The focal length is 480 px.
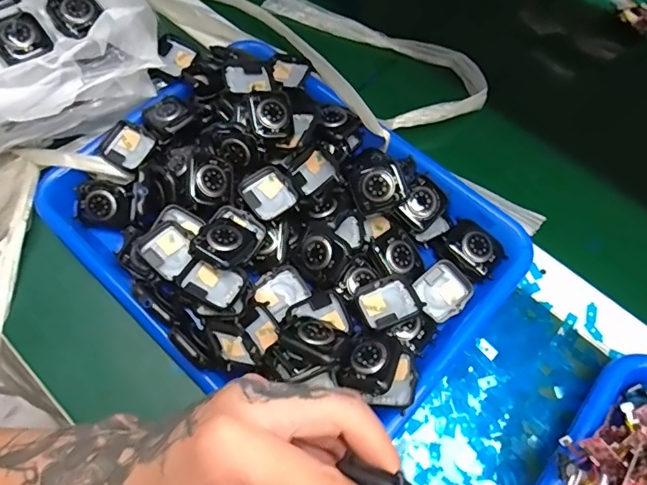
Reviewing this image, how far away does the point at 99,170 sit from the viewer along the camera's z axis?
0.39 metres

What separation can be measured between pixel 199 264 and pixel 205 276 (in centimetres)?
1.0

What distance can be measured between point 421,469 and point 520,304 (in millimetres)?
146

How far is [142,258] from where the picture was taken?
1.179 feet

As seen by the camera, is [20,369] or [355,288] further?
[20,369]

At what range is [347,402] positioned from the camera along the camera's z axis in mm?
200

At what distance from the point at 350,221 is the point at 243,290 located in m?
0.10

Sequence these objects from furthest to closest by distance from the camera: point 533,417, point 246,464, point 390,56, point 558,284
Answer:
point 390,56 → point 558,284 → point 533,417 → point 246,464

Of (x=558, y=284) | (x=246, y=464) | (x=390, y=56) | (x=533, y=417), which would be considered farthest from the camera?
(x=390, y=56)

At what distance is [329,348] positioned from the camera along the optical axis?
31.9cm

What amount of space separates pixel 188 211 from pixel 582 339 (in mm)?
317

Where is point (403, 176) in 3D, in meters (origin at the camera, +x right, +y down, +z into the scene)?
(0.062, -0.051, 0.375)

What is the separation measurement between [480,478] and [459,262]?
150mm

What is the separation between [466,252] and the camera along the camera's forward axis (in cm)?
36.7

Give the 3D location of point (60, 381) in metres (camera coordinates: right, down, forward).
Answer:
(-0.204, 0.108, 0.372)

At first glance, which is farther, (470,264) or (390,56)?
(390,56)

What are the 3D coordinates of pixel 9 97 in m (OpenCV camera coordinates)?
(-0.234, -0.108, 0.358)

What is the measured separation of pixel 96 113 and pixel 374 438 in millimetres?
357

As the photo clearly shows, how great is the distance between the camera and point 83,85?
0.38 m

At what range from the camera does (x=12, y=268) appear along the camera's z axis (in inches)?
14.87

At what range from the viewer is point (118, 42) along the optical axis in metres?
0.39

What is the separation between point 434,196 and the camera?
0.38 metres

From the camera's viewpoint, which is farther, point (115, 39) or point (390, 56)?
point (390, 56)
